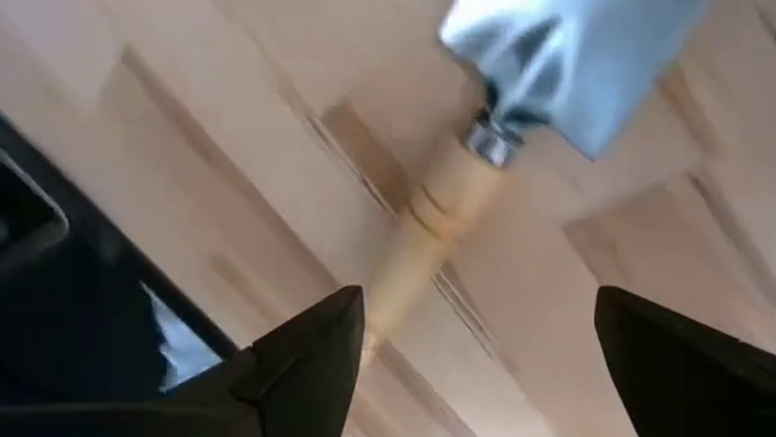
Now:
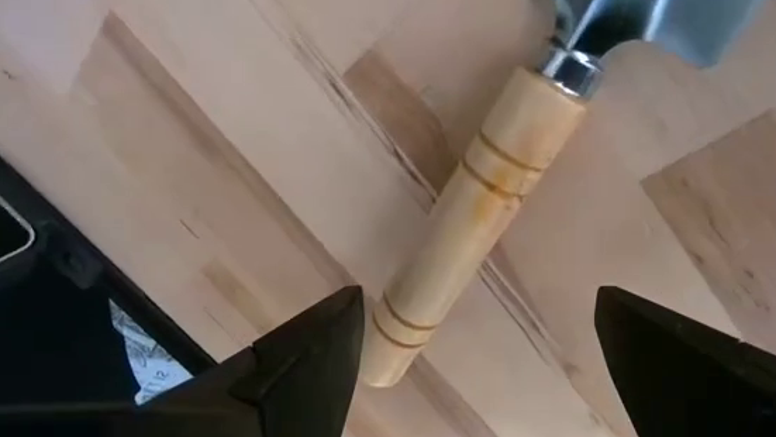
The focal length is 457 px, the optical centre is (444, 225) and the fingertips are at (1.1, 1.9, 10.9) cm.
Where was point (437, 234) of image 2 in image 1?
[391, 259]
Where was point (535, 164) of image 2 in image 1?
[463, 217]
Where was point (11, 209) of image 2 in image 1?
[51, 201]
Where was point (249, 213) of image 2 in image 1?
[248, 218]
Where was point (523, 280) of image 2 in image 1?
[470, 293]
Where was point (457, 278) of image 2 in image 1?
[408, 295]
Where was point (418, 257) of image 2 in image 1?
[377, 277]
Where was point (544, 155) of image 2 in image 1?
[470, 210]
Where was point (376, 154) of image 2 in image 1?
[349, 180]
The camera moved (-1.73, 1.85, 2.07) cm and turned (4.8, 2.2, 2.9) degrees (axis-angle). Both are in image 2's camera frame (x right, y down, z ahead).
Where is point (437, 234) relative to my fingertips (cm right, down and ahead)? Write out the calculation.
In image 1: (391, 259)
Lens distortion: small
Corrected for the turn = (391, 259) rotated by (-4.8, -2.2, -2.9) degrees = (375, 301)
Parallax in y = 301 - 234 = 67 px
Pixels from centre = 301 - 225 = 76 px
Depth = (focal length × move down - pixels from centre × move ahead) / parallax = (457 × 1.85 - 76 × 2.07) / 67 = (845.45 - 157.32) / 67 = 688.13 / 67 = 10.3 cm
Right of the camera = (x - centre x) × depth / focal length = (437 - 444) × 10.3 / 457 = -0.2 cm
Down from the camera = (y - centre y) × depth / focal length = (234 - 225) × 10.3 / 457 = 0.2 cm
Offset = (right, down, depth) - fingertips = (-0.2, 0.2, 10.3) - (1.1, 1.9, 10.9) = (-1.3, -1.7, -0.6) cm
Between the fingers? maybe
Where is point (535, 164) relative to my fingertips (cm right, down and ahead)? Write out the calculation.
In image 1: (463, 217)
Lens distortion: small
Corrected for the turn = (463, 217) rotated by (-4.8, -2.2, -2.9) degrees = (446, 255)
Parallax in y = 255 - 164 = 91 px
Pixels from centre = 255 - 225 = 30 px
Depth = (focal length × move down - pixels from centre × move ahead) / parallax = (457 × 1.85 - 30 × 2.07) / 91 = (845.45 - 62.1) / 91 = 783.35 / 91 = 8.6 cm
Right of the camera = (x - centre x) × depth / focal length = (535 - 444) × 8.6 / 457 = 1.7 cm
Down from the camera = (y - centre y) × depth / focal length = (164 - 225) × 8.6 / 457 = -1.1 cm
Offset = (right, down, depth) - fingertips = (1.7, -1.1, 8.6) - (1.1, 1.9, 10.9) = (0.6, -3.0, -2.3) cm
Between the fingers? no
